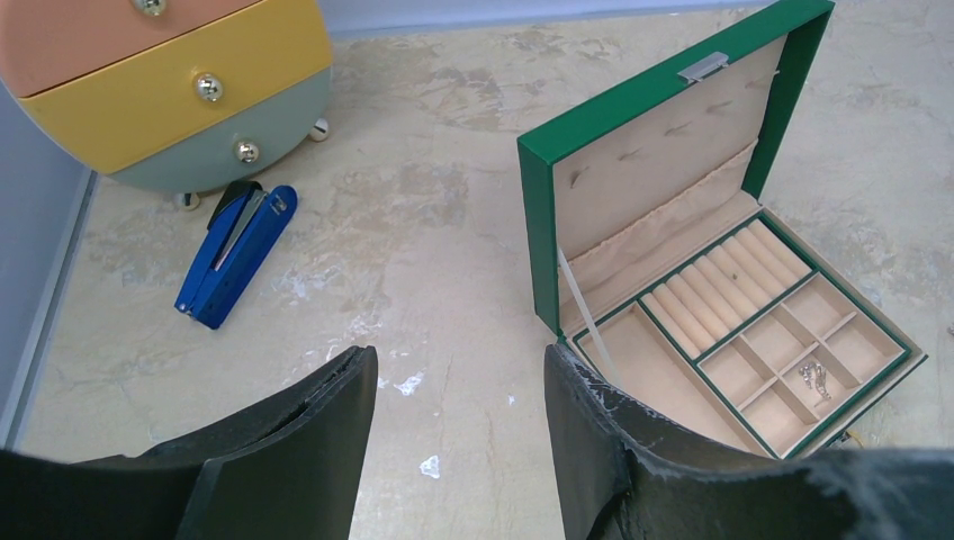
With respect to the fingers, the green jewelry box @ <693, 300> is located on the right.
Along the gripper's pointing direction, the green jewelry box @ <693, 300> lies ahead of the fingertips by 16.6 centimetres.
